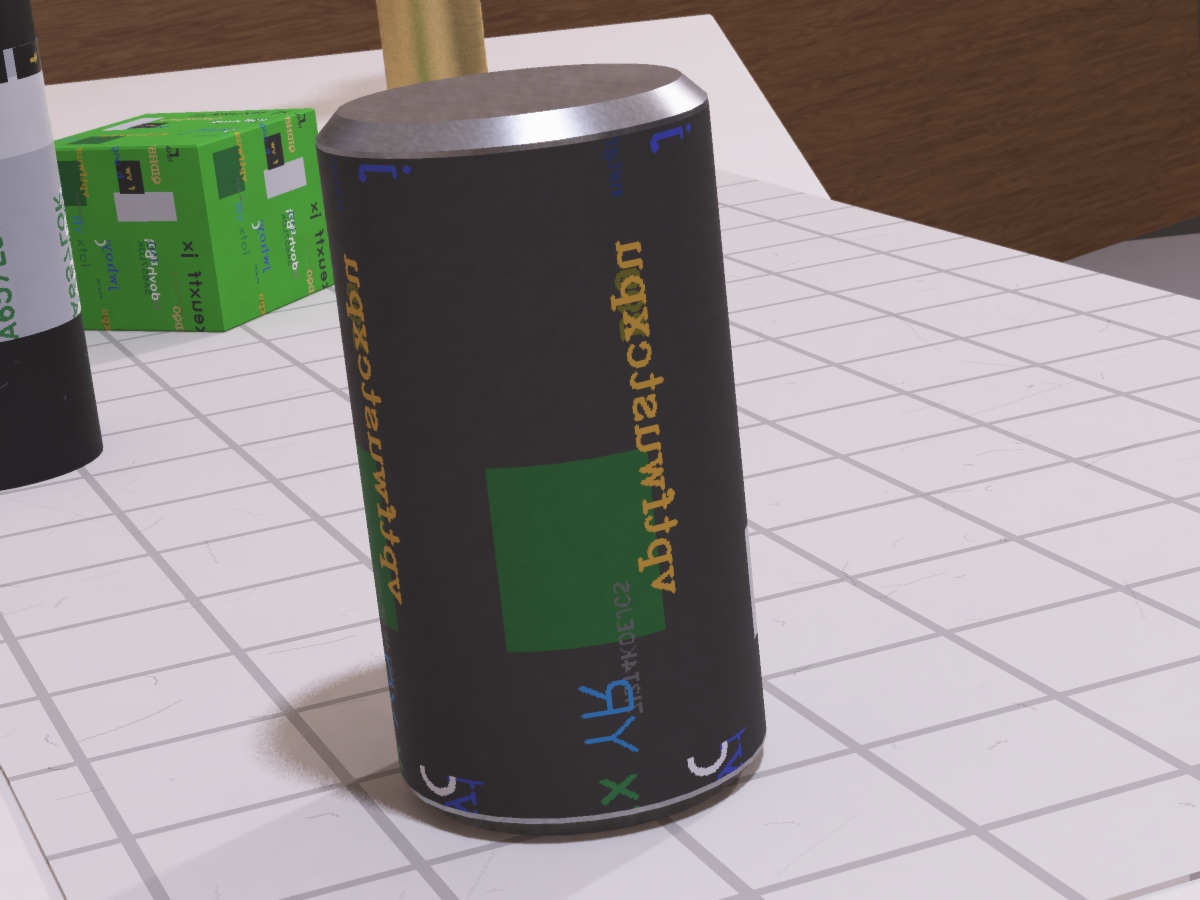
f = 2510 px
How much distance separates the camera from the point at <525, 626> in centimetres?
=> roughly 41.0 centimetres
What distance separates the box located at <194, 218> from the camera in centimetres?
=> roughly 82.8 centimetres
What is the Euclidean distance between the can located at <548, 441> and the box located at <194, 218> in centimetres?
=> roughly 45.1 centimetres
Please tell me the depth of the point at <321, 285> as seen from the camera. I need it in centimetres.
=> roughly 88.6 centimetres
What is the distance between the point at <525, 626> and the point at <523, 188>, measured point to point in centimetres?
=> roughly 7.2 centimetres
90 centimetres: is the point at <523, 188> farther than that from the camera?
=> no
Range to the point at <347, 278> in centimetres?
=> roughly 41.1 centimetres
